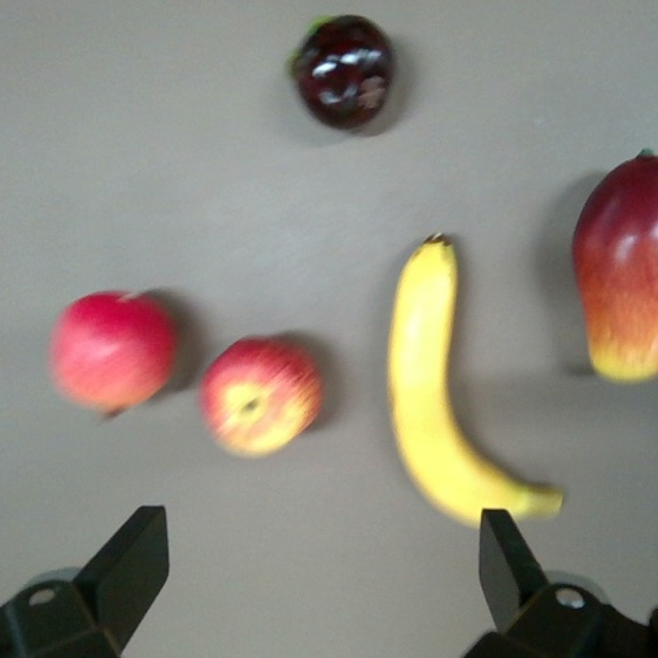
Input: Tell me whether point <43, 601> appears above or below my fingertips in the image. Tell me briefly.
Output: In the image, point <43, 601> is below the fingertips.
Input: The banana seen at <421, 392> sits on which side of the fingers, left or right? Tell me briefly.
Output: Confirmed: right.
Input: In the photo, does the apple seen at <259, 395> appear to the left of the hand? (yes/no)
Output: yes
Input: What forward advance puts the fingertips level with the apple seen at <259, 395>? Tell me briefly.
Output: 6.1 inches more.
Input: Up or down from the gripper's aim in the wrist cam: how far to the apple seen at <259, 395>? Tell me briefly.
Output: The apple seen at <259, 395> is 0.5 inches up.
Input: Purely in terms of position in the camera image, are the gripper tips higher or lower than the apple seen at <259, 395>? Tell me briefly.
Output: The gripper tips are lower in the camera image.
